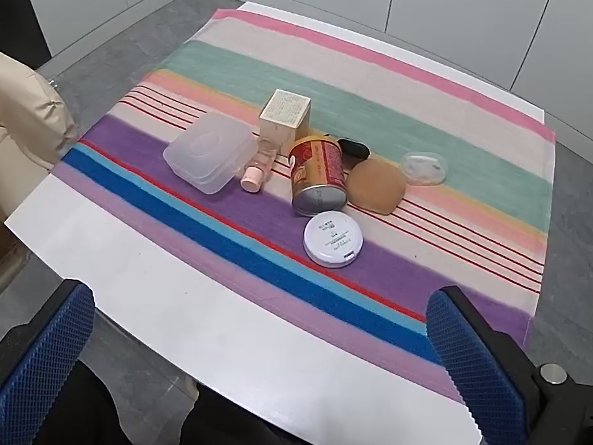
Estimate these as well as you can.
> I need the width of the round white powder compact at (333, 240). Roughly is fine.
57 mm
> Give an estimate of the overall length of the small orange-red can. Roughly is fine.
75 mm
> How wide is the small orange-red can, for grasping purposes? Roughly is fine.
49 mm
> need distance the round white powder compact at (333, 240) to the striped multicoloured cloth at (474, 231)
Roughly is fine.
163 mm
